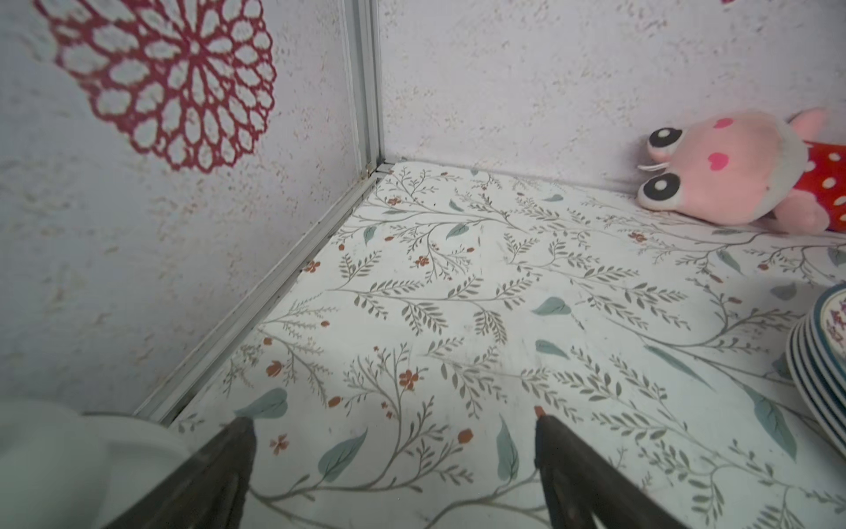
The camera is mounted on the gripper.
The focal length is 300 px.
Prompt: Depth of the pink plush toy at (744, 166) from the viewer?
Response: 271 mm or so.

Prompt: Could you work out how far sideways the hand needs to shift to line up with the pink plush toy at (744, 166)?
Response: 322 mm right.

Prompt: you need to point at the pink plush toy at (744, 166) - up or down in your camera picture?
Response: Up in the wrist-cam view.

